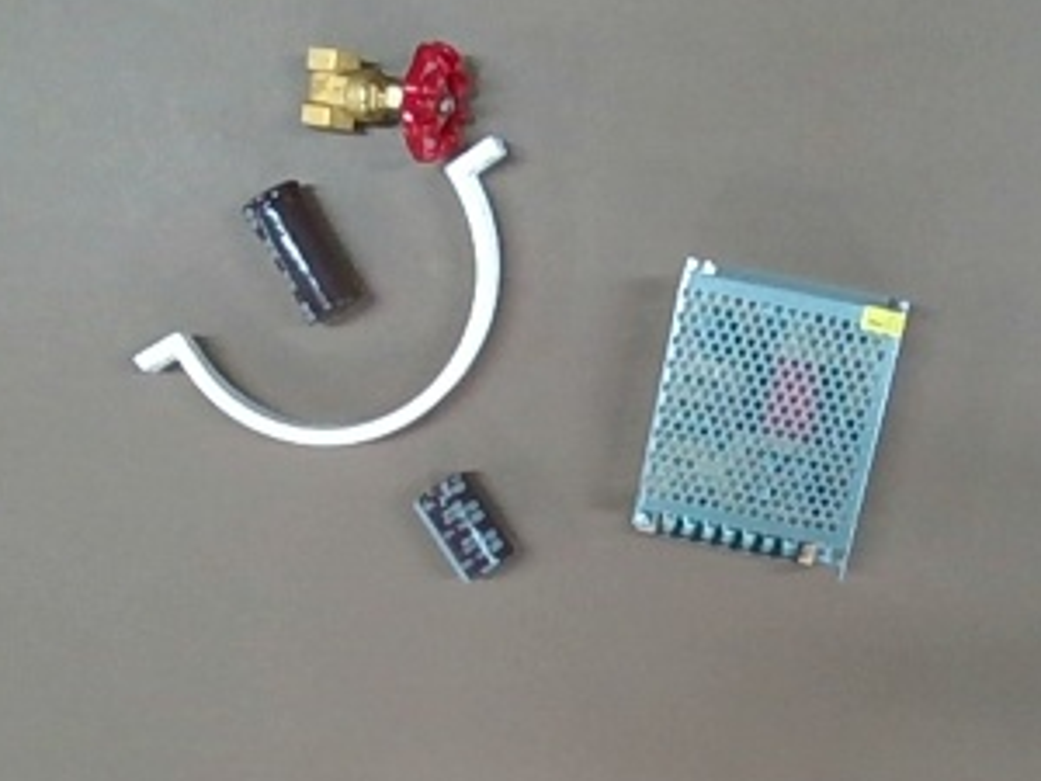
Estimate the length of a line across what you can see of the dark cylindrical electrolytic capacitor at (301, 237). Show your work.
Actual size ≈ 6.4 cm
Endpoints: (272, 189), (345, 311)
Size in the image = √((345 - 272)² + (311 - 189)²) = 142 px
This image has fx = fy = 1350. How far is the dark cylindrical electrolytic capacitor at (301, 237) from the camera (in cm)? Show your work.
Depth = focal length × actual size / size in the image = 1350 × 6.4 / 142 = 60.8 cm
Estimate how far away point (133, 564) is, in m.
0.675
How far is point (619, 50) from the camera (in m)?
0.611
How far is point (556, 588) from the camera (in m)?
0.665
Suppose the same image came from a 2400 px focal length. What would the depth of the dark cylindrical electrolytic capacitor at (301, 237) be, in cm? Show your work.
Depth = focal length × actual size / size in the image = 2400 × 6.4 / 142 = 108.2 cm
